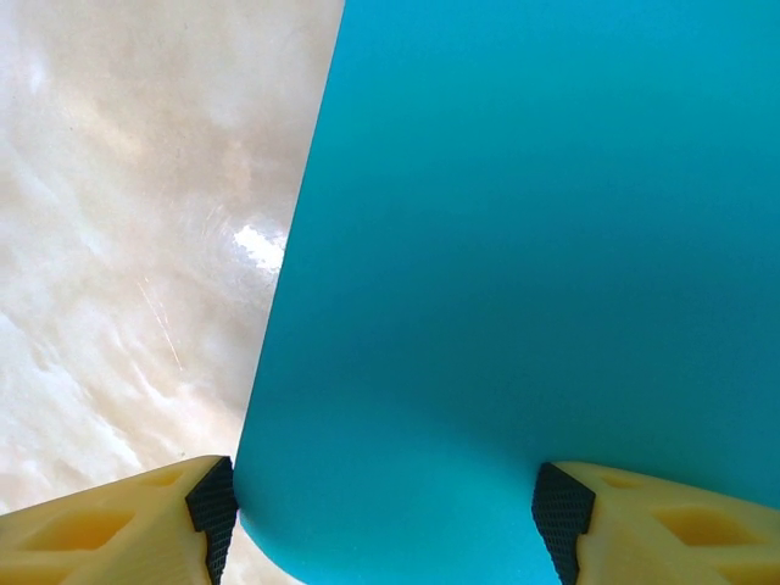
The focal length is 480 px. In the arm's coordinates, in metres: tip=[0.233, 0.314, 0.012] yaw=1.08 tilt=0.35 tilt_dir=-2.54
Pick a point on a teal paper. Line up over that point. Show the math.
Teal paper: at (531, 271)
Where the gripper would land: (398, 469)
Gap right in the image: about 0.022 m
Gap up in the image: about 0.042 m
Image right, in the arm's axes = (cos(yaw), sin(yaw)) = (cos(1.08), sin(1.08)) = (0.471, 0.882)
Image up, in the arm's axes = (-sin(yaw), cos(yaw)) = (-0.882, 0.471)
Move = gap right * image right + gap up * image up = 0.022 * (0.471, 0.882) + 0.042 * (-0.882, 0.471) = (-0.027, 0.039) m
New position = tip + move = (0.233, 0.314) + (-0.027, 0.039) = (0.206, 0.353) m
Length of the move = sqrt((-0.027)^2 + 0.039^2) = 0.047 m
Lined up before the move (within 0.02 m)? 0.047 >= 0.02, so no
